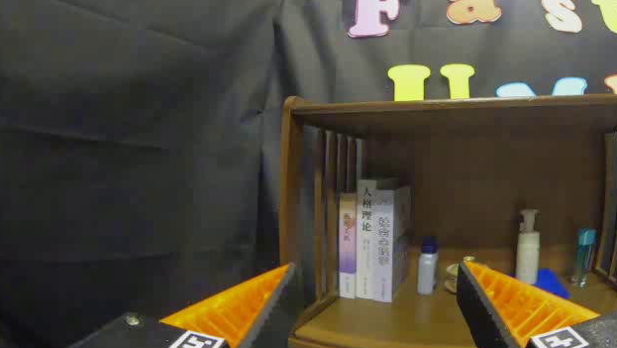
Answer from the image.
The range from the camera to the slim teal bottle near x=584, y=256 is 43.6 centimetres.
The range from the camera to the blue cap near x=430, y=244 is 56.2 centimetres.
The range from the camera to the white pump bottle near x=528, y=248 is 50.1 centimetres.
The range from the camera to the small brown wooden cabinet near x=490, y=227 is 60.9 centimetres.
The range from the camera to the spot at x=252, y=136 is 108.6 centimetres.
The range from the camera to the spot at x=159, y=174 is 86.2 centimetres.
